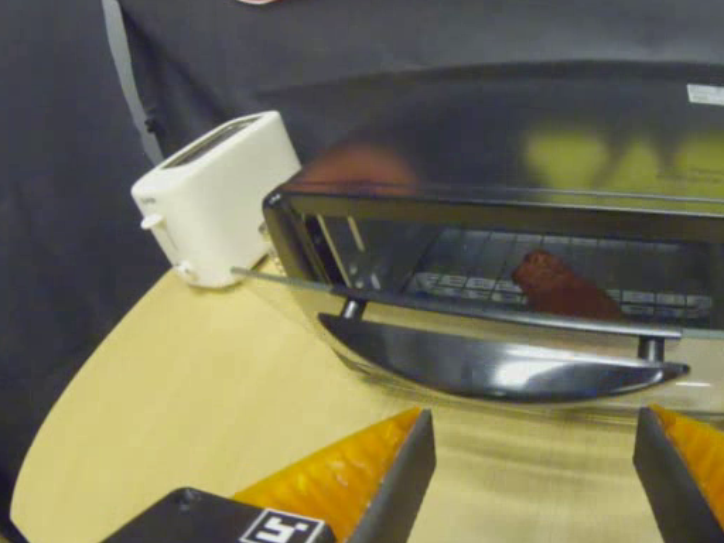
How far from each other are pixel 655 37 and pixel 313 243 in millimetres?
464

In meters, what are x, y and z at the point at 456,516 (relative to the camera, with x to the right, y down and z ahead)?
(0.044, 0.188, 0.260)

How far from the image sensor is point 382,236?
0.35 m

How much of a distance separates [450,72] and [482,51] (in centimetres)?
5.4

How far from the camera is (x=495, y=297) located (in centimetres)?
34.6

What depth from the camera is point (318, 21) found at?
561 millimetres

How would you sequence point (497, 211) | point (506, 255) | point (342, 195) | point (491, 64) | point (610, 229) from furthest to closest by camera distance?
point (491, 64), point (506, 255), point (342, 195), point (497, 211), point (610, 229)

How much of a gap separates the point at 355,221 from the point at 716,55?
0.46 meters

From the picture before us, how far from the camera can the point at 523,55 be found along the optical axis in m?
0.47

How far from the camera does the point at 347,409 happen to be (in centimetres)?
37.0

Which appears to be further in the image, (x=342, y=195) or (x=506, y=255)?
(x=506, y=255)

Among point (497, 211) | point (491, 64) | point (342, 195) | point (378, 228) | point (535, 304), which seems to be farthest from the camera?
point (491, 64)

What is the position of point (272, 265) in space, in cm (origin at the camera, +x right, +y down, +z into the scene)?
(-11.9, -0.7, 58.4)

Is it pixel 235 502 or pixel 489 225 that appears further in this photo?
pixel 489 225

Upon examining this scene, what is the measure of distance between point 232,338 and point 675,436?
0.46 meters

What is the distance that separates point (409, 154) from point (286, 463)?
283 mm

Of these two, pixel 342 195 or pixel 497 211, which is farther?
pixel 342 195

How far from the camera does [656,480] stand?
0.10 m

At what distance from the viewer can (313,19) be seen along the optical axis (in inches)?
22.14

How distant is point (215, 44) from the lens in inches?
25.28

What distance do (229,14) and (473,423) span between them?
724 millimetres

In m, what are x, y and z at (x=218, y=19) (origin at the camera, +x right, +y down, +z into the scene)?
(-0.287, -0.441, 0.612)

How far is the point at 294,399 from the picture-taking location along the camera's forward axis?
1.300 ft
